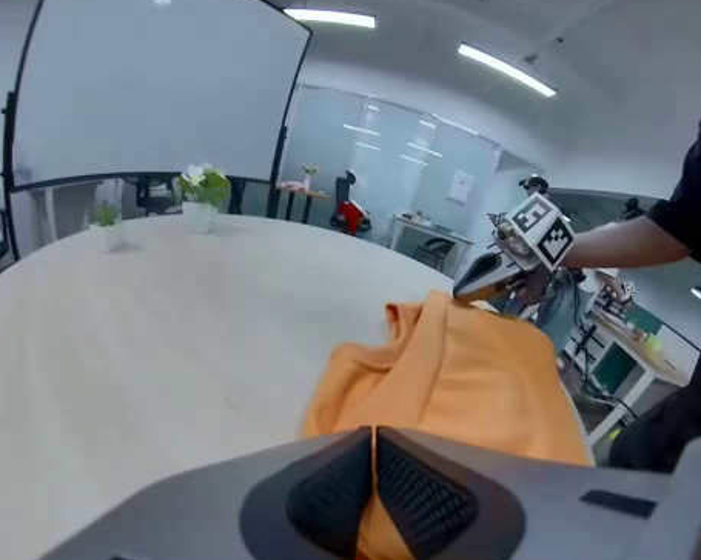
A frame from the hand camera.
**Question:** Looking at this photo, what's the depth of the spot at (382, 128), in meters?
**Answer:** 3.42 meters

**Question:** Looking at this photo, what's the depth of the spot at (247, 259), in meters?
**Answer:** 0.42 meters

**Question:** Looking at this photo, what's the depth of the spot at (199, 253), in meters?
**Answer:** 0.40 meters

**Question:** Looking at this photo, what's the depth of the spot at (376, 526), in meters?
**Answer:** 0.09 meters

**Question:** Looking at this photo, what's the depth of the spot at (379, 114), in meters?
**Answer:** 3.36 meters

